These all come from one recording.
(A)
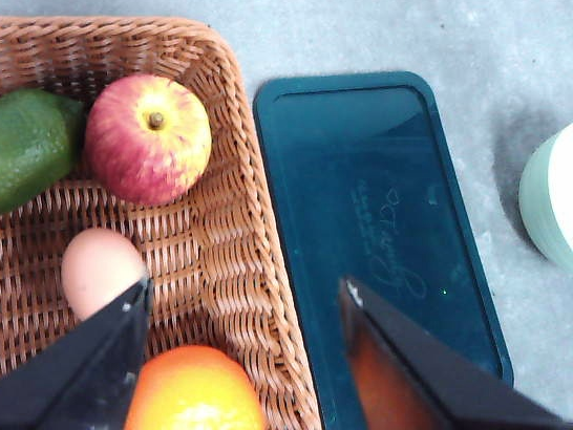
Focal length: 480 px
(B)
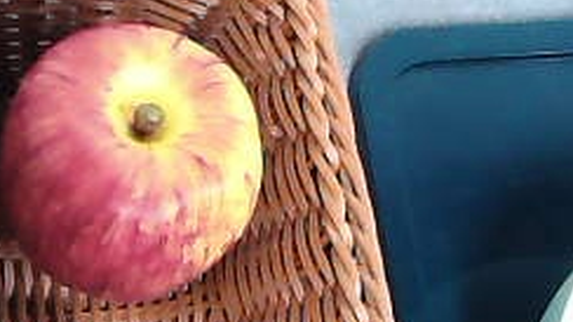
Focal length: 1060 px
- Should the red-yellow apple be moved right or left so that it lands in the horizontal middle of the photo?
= right
